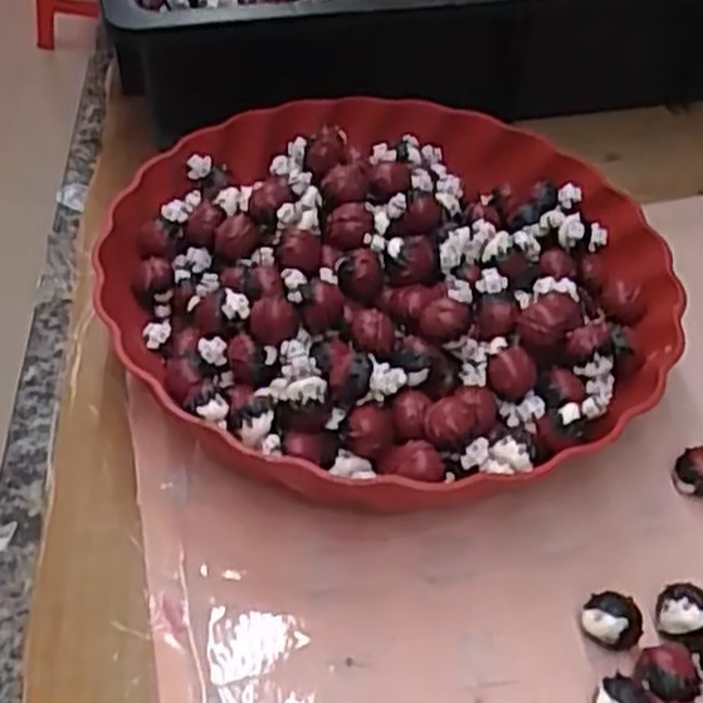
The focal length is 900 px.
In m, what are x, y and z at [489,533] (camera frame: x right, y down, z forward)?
(0.053, 0.070, 0.348)

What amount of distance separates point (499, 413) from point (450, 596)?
0.073m

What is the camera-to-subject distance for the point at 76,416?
38.0 centimetres

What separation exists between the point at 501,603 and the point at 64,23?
2333 millimetres

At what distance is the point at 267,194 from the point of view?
0.392 m

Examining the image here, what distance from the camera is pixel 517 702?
0.302 m

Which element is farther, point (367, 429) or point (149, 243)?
point (149, 243)

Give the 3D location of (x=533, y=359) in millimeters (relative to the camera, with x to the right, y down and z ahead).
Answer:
(73, 3, 358)

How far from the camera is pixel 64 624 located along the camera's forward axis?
310 mm

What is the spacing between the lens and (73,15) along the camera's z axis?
2.301m

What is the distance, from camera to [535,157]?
45.7 cm

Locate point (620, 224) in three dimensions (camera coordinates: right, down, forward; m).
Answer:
(0.132, -0.062, 0.434)

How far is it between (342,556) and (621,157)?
1.129 ft

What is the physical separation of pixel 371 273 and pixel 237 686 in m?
0.164

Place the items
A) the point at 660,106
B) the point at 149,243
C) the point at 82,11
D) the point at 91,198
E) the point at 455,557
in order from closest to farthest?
the point at 455,557
the point at 149,243
the point at 91,198
the point at 660,106
the point at 82,11

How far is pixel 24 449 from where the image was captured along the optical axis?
0.371m

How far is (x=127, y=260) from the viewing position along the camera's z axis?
0.398 meters

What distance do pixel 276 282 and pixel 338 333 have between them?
33mm

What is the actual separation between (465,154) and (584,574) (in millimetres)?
239

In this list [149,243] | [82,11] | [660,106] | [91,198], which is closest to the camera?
[149,243]

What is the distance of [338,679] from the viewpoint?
0.305 meters

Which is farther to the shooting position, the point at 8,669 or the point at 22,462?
the point at 22,462

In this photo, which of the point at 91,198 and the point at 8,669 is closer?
the point at 8,669
